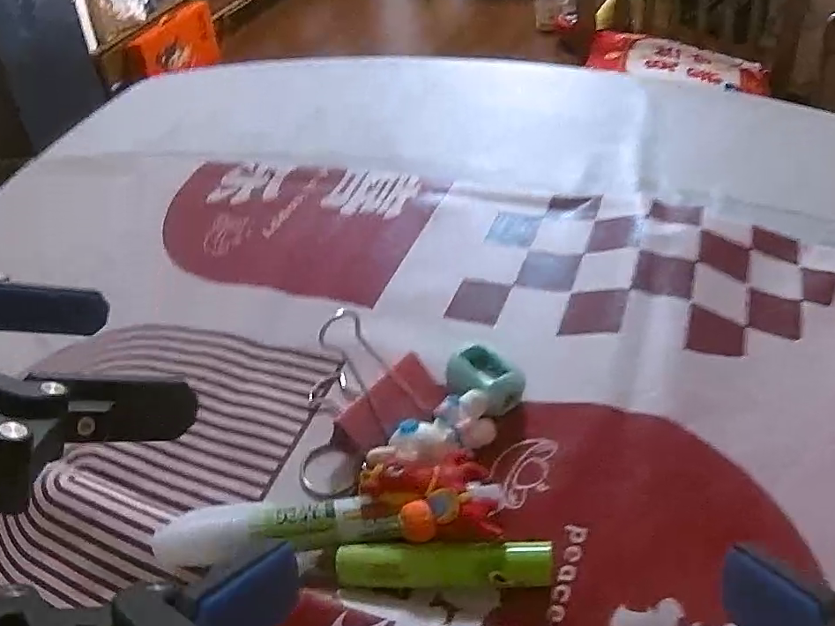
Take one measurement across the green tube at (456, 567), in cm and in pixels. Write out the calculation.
Actual span ≈ 8.0 cm
Endpoints: (333, 569), (552, 566)
Span in the image = √((552 - 333)² + (569 - 566)²) = 219 px
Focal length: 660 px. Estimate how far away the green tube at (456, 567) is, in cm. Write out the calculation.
Distance = focal length × actual span / span in the image = 660 × 8.0 / 219 = 24.1 cm
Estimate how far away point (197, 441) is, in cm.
28.7
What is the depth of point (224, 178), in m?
0.438
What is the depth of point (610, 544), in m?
0.248
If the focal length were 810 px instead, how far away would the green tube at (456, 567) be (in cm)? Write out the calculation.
Distance = focal length × actual span / span in the image = 810 × 8.0 / 219 = 29.6 cm
